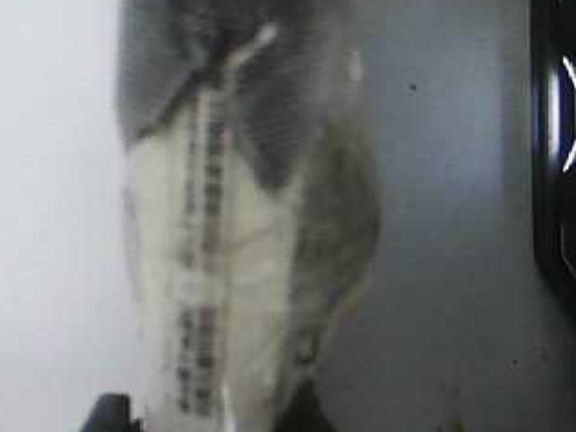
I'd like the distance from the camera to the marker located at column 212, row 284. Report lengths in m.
About 0.091 metres from the camera.
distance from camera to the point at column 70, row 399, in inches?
Close to 13.3 inches.
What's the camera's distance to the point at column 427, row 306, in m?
About 1.011 metres.
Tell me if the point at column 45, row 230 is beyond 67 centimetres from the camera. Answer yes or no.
No
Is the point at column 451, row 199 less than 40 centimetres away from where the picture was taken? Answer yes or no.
No
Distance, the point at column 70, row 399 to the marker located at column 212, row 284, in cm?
~26.7 centimetres
